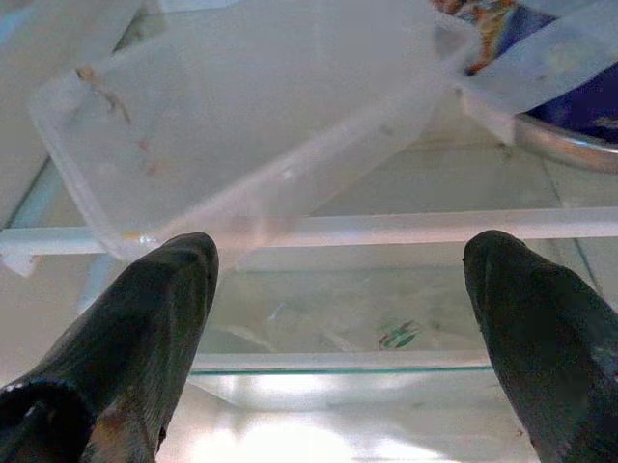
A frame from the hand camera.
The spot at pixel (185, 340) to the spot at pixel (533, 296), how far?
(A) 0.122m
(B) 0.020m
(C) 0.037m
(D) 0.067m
D
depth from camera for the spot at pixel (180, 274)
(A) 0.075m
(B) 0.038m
A
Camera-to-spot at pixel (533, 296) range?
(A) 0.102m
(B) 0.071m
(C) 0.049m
B
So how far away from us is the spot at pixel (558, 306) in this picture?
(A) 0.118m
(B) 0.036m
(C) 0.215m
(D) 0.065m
D
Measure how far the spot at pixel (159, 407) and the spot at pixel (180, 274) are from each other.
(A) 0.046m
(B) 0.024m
B
